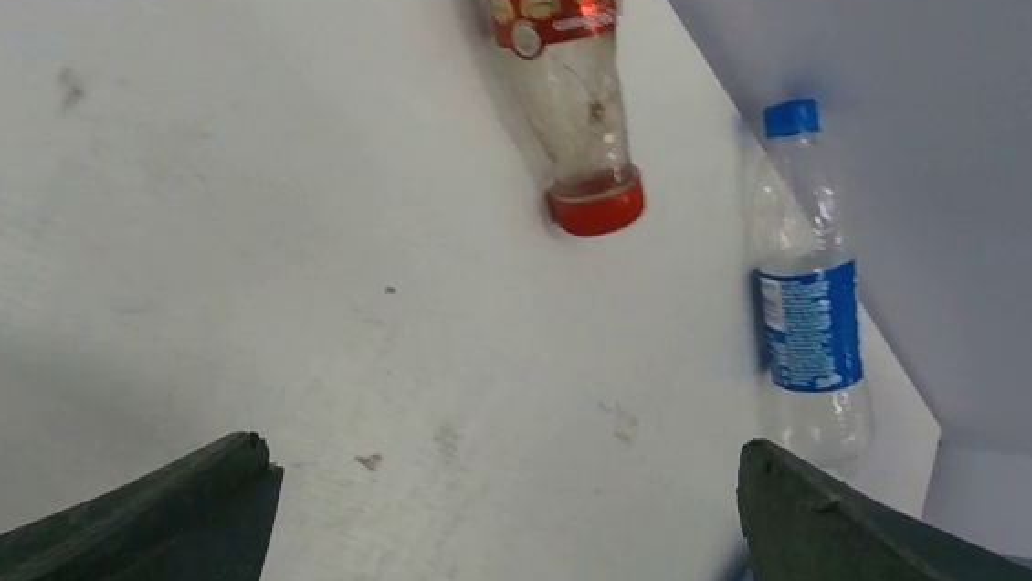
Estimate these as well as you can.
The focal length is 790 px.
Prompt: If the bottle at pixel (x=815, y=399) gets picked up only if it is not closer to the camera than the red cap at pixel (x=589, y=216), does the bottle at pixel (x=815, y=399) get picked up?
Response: Yes.

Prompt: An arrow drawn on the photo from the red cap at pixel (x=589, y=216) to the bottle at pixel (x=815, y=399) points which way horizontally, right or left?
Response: Right.

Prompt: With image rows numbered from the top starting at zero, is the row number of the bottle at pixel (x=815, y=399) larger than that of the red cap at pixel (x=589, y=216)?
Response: Yes.

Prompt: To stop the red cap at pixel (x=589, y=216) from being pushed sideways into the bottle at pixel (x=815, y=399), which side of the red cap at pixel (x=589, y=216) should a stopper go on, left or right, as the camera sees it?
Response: Right.

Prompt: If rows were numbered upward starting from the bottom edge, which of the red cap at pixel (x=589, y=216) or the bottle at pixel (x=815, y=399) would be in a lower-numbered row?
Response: The bottle.

